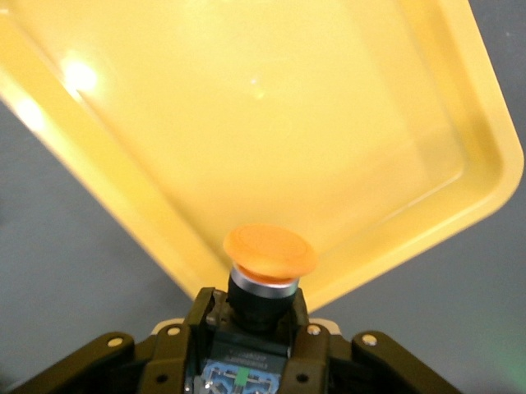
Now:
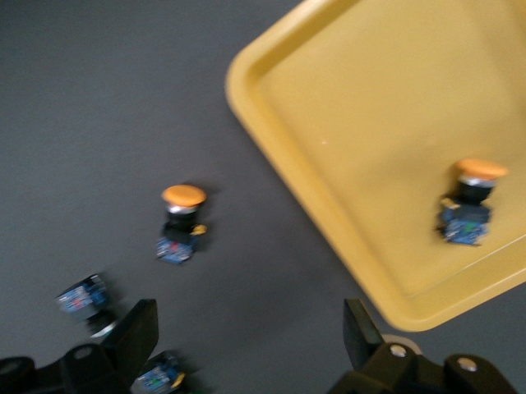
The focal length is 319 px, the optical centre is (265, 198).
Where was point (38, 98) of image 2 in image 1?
out of view
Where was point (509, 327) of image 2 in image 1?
[378, 322]
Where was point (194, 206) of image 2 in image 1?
out of view
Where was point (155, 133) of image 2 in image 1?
out of view
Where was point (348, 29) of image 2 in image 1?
out of view
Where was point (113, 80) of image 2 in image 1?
out of view
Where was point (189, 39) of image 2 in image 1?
out of view
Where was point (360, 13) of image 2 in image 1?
out of view
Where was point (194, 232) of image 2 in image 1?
out of view
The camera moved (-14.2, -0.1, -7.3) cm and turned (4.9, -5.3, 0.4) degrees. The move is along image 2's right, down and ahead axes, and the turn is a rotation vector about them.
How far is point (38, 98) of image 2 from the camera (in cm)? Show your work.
In image 1: out of view, so can't triangulate
Estimated depth ≈ 31.8 cm
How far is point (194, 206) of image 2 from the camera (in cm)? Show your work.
In image 1: out of view, so can't triangulate
Estimated depth ≈ 32.3 cm
